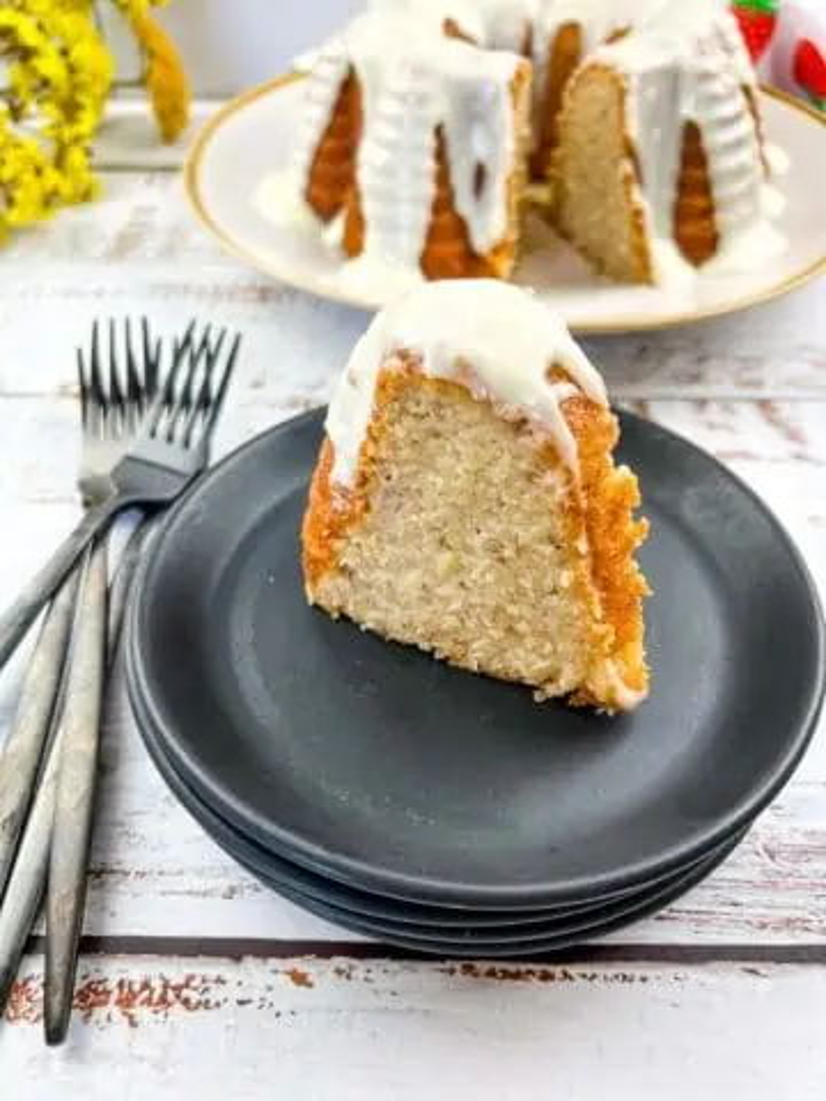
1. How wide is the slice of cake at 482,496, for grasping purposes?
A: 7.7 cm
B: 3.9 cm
A: 7.7 cm
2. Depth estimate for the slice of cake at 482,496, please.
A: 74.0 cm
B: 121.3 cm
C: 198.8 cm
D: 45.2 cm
D: 45.2 cm
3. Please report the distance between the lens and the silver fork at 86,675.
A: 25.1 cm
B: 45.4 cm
B: 45.4 cm
